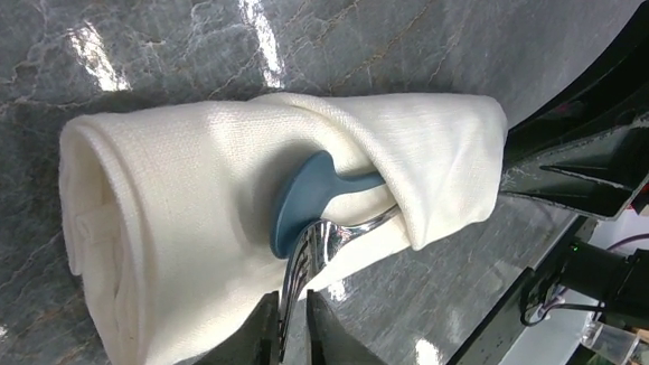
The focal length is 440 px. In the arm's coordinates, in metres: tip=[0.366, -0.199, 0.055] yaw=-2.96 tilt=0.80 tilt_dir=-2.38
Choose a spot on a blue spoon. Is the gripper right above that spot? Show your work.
Blue spoon: at (307, 193)
Spot straight below the gripper: (289, 298)
Offset right in the image ≈ 0.015 m
Offset up in the image ≈ 0.032 m
Image right, in the arm's axes = (cos(yaw), sin(yaw)) = (cos(-2.96), sin(-2.96)) = (-0.984, -0.181)
Image up, in the arm's axes = (-sin(yaw), cos(yaw)) = (0.181, -0.984)
Move = offset right * image right + offset up * image up = 0.015 * (-0.984, -0.181) + 0.032 * (0.181, -0.984) = (-0.009, -0.034) m
Target = tip + move = (0.366, -0.199) + (-0.009, -0.034) = (0.357, -0.233) m
Distance to move = sqrt((-0.009)^2 + (-0.034)^2) = 0.035 m
Lined up (within 0.02 m)? 0.035 >= 0.02, so no
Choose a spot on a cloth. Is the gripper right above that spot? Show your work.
Cloth: at (170, 188)
Spot straight below the gripper: (289, 298)
Offset right in the image ≈ -0.032 m
Offset up in the image ≈ 0.045 m
Image right, in the arm's axes = (cos(yaw), sin(yaw)) = (cos(-2.96), sin(-2.96)) = (-0.984, -0.181)
Image up, in the arm's axes = (-sin(yaw), cos(yaw)) = (0.181, -0.984)
Move = offset right * image right + offset up * image up = -0.032 * (-0.984, -0.181) + 0.045 * (0.181, -0.984) = (0.040, -0.038) m
Target = tip + move = (0.366, -0.199) + (0.040, -0.038) = (0.406, -0.237) m
Distance to move = sqrt(0.040^2 + (-0.038)^2) = 0.055 m
Lined up (within 0.02 m)? 0.055 >= 0.02, so no
